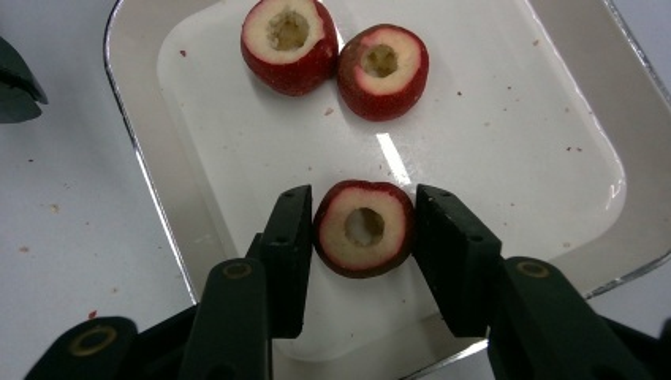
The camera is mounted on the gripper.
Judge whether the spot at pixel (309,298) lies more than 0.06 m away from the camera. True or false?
true
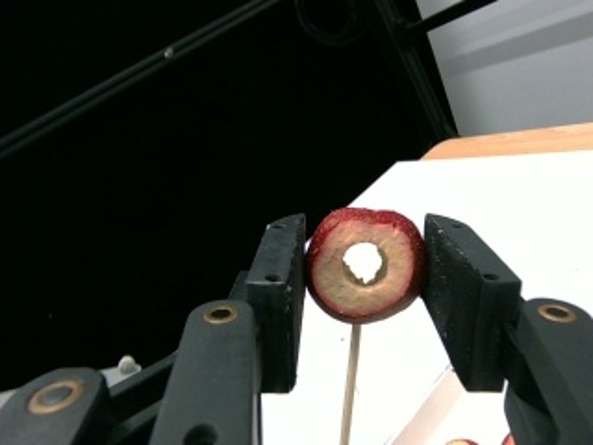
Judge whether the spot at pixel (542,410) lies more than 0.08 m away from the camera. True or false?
false
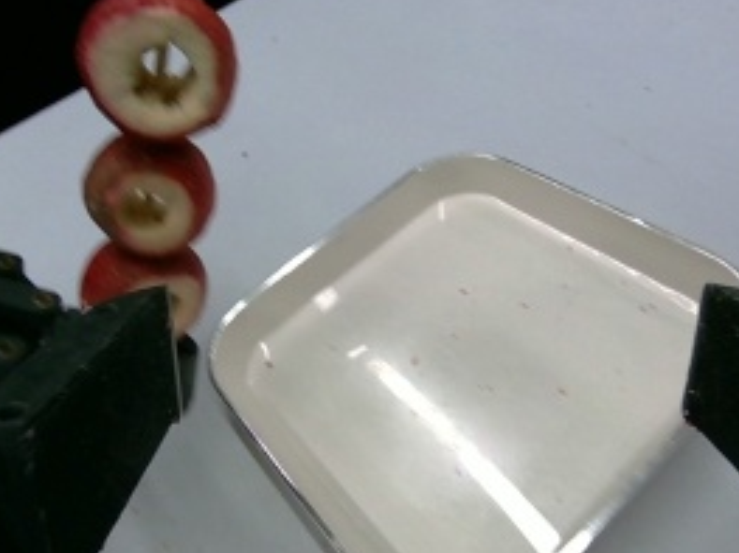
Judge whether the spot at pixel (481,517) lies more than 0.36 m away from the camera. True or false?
false
